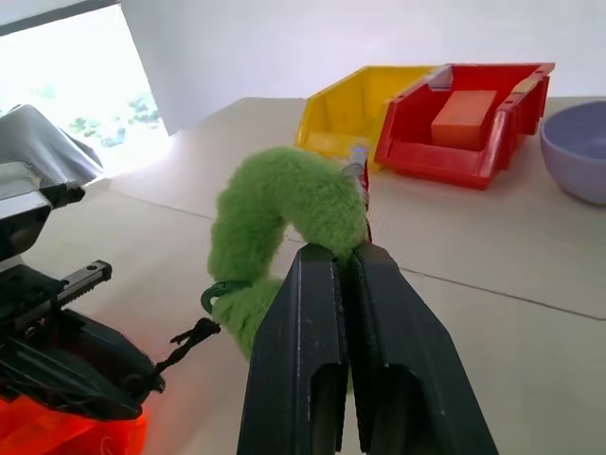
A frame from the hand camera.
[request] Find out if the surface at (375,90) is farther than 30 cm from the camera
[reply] Yes
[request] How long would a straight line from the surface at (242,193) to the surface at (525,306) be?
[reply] 22.6 cm
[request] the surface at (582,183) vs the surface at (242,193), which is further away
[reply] The surface at (582,183)
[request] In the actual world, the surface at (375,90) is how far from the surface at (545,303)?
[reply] 41.3 cm
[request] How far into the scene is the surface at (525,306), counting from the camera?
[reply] 25.0 cm
